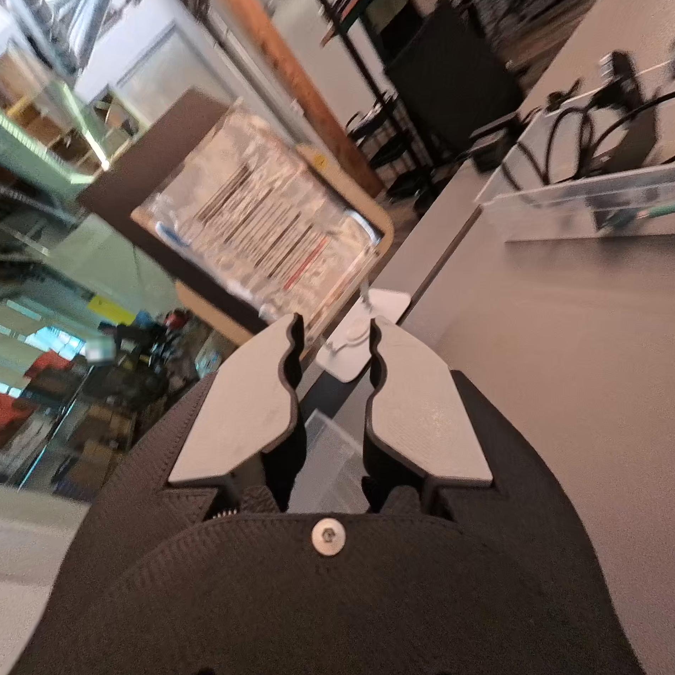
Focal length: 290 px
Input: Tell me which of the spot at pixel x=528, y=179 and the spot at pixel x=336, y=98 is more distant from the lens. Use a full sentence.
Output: Of the spot at pixel x=528, y=179 and the spot at pixel x=336, y=98, the one farther from the camera is the spot at pixel x=336, y=98.
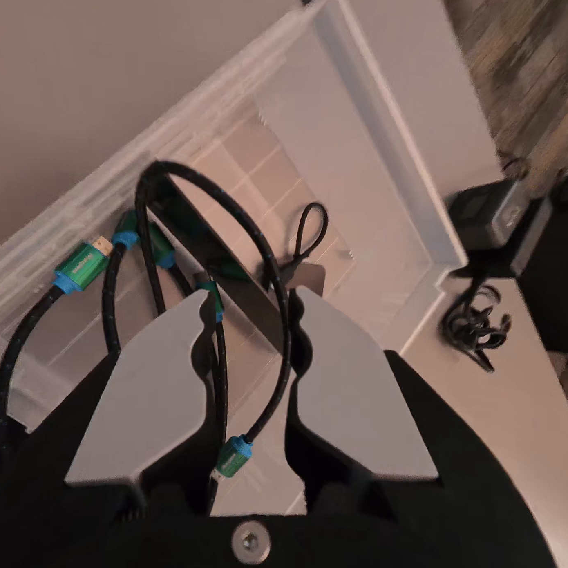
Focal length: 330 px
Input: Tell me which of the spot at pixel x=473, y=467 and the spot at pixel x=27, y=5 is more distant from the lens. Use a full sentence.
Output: Of the spot at pixel x=473, y=467 and the spot at pixel x=27, y=5, the one farther from the camera is the spot at pixel x=27, y=5.
